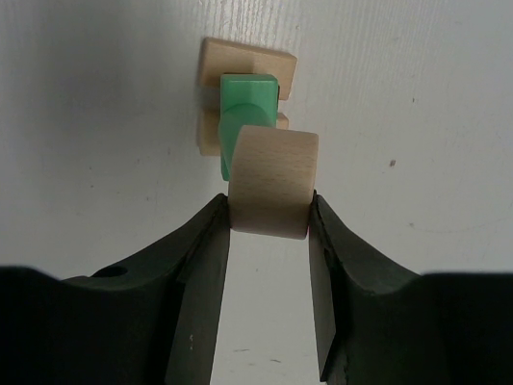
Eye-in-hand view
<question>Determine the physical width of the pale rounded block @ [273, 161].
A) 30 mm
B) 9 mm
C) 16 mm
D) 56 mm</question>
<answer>A</answer>
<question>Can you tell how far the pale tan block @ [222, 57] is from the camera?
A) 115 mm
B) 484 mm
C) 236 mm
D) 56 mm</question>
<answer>C</answer>
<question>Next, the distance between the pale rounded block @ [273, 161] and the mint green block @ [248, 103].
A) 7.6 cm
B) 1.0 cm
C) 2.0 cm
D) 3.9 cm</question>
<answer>A</answer>
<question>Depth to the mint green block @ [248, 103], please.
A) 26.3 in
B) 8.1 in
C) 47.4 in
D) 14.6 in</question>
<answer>B</answer>
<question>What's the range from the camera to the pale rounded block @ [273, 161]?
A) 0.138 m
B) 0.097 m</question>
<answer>A</answer>
